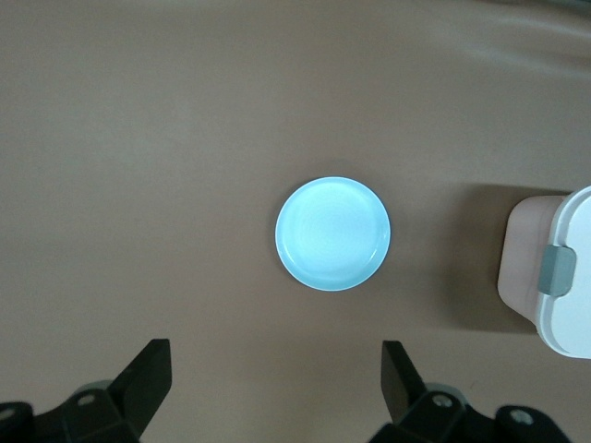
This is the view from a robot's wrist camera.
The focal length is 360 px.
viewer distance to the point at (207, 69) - 22 inches
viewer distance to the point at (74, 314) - 23 inches
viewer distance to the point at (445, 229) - 24 inches
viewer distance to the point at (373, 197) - 23 inches
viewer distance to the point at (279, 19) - 22 inches
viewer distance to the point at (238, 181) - 23 inches
